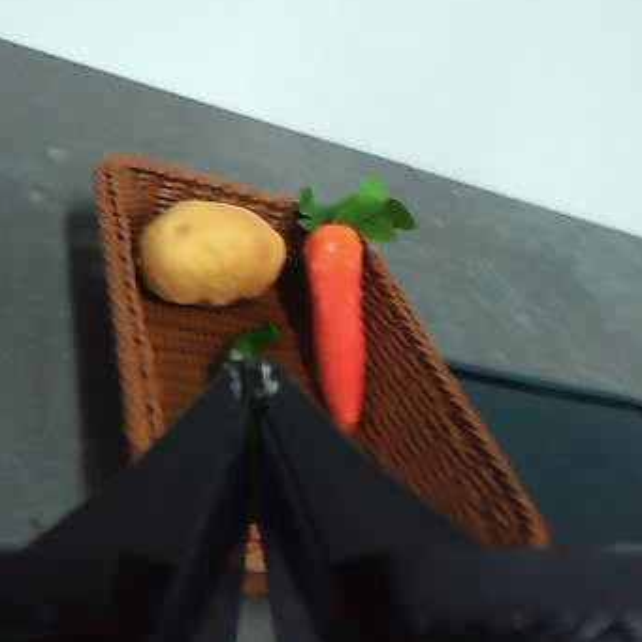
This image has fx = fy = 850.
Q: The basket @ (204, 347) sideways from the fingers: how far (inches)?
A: Best guess: 1.1 in to the left.
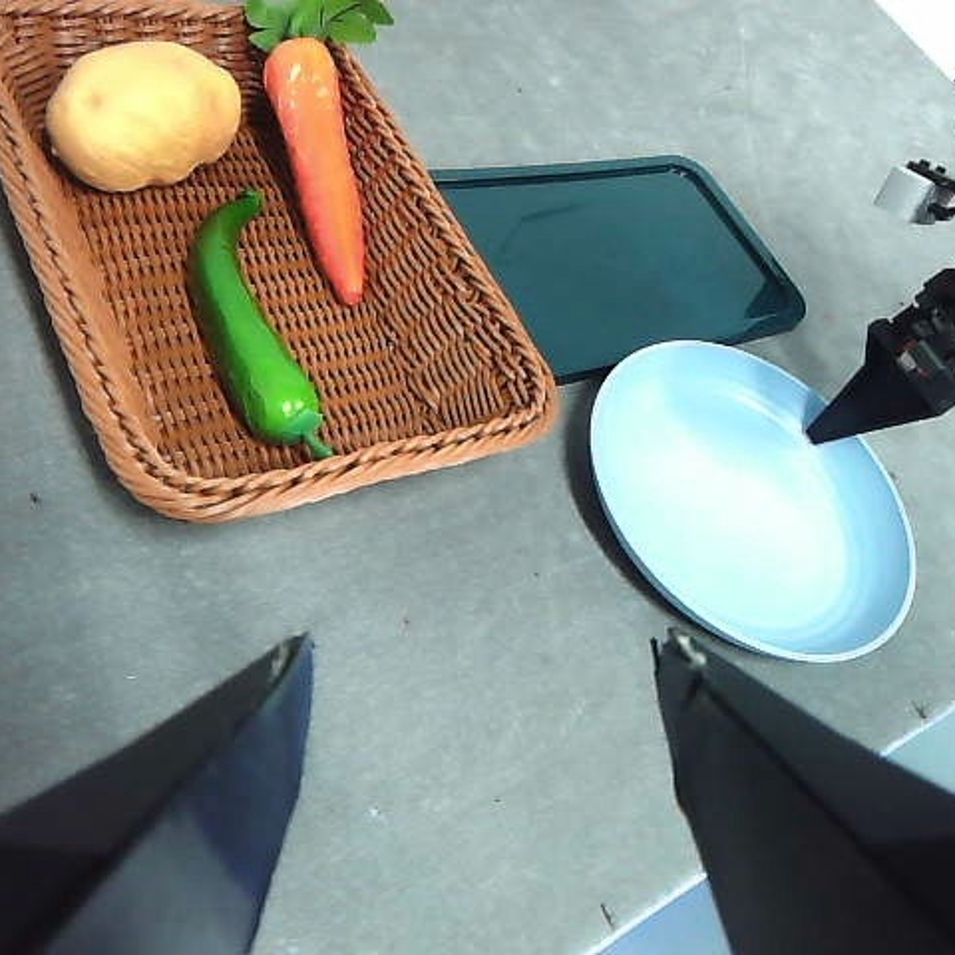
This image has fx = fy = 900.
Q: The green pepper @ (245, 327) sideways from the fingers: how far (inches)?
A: Best guess: 4.2 in to the left.
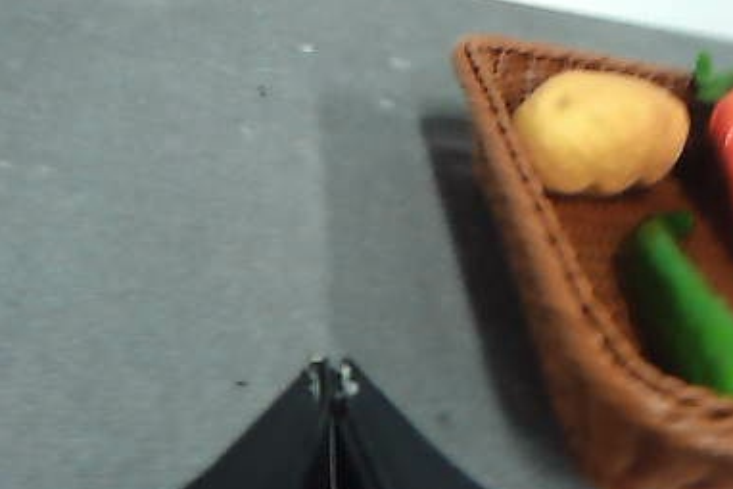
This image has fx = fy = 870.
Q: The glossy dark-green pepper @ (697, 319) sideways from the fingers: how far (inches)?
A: Best guess: 5.2 in to the right.
